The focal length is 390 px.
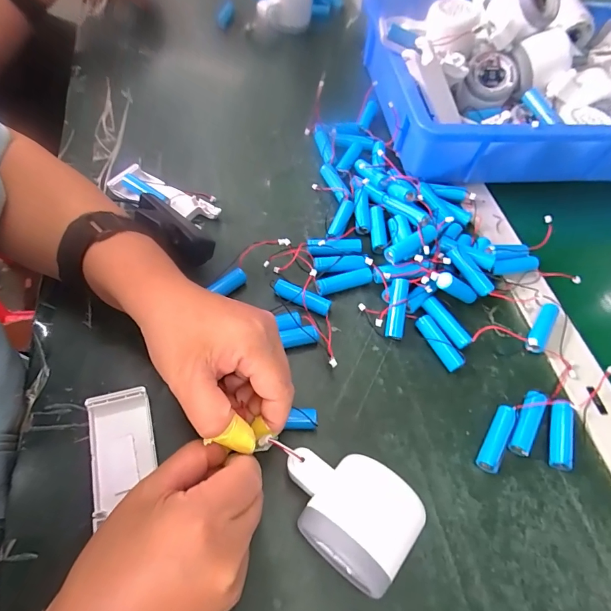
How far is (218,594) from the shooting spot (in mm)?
169

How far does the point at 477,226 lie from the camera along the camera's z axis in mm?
398

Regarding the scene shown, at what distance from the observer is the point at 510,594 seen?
235mm

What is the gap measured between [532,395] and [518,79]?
1.214ft

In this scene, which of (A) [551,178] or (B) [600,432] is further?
(A) [551,178]

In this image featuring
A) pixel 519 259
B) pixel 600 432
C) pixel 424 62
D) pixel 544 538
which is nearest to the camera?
pixel 544 538

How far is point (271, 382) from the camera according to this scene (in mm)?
228

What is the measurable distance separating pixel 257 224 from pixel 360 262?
0.110 meters

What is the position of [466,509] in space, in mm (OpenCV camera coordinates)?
(111, 141, 260)

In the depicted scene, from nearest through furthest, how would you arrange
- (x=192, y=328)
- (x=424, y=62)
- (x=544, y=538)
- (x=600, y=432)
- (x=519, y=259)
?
(x=192, y=328), (x=544, y=538), (x=600, y=432), (x=519, y=259), (x=424, y=62)

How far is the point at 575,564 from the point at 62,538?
32.8cm

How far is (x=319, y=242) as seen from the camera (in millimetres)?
355

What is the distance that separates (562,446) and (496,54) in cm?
41.6

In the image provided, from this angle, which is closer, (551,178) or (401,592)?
(401,592)

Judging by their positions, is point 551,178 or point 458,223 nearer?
point 458,223

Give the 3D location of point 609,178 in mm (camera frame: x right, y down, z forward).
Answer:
(344, -142, 451)

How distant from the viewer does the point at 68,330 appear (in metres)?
0.301

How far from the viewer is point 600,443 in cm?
29.5

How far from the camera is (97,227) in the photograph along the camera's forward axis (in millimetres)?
266

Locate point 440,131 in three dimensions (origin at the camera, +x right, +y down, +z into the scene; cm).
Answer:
(12.1, -15.4, 35.6)

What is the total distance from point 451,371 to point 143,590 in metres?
0.253

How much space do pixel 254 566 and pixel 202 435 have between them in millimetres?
94

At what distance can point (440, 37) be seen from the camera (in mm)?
433
